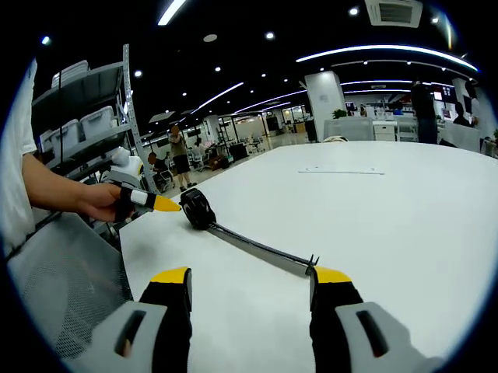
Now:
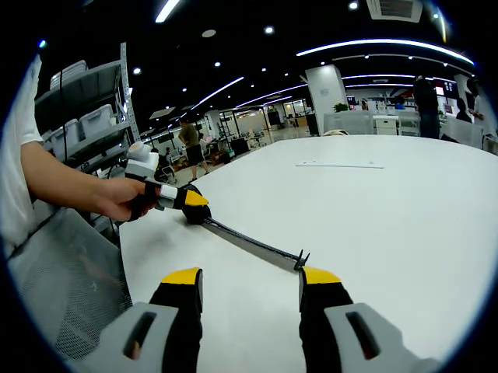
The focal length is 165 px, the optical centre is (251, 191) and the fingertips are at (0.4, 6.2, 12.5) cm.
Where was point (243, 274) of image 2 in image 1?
[253, 279]
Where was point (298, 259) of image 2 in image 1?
[309, 263]
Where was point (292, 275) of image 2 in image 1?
[302, 280]
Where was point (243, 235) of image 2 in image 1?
[251, 240]
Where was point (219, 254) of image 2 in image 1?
[225, 259]
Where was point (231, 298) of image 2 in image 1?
[240, 302]
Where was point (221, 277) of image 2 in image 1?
[227, 281]
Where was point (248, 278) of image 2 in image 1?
[258, 283]
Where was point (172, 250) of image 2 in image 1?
[175, 255]
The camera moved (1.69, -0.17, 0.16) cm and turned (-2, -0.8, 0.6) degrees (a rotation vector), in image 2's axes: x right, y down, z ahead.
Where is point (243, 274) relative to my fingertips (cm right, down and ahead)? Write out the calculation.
Same point in image 1: (253, 279)
Lens distortion: too large to triangulate
Estimated depth: about 19.8 cm
Right of the camera: about -1.0 cm
Down from the camera: about 11.0 cm
Offset = (right, down, depth) - fingertips = (-1.0, 11.0, 19.8) - (0.4, 6.2, 12.5) = (-1.4, 4.8, 7.3) cm
Between the fingers? no
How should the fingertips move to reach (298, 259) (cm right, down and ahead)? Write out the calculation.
Same point in image 1: (309, 263)
Lens distortion: too large to triangulate
Estimated depth: about 17.8 cm
Right of the camera: about 5.5 cm
Down from the camera: about 8.0 cm
Offset = (right, down, depth) - fingertips = (5.5, 8.0, 17.8) - (0.4, 6.2, 12.5) = (5.1, 1.8, 5.3) cm
Between the fingers? no
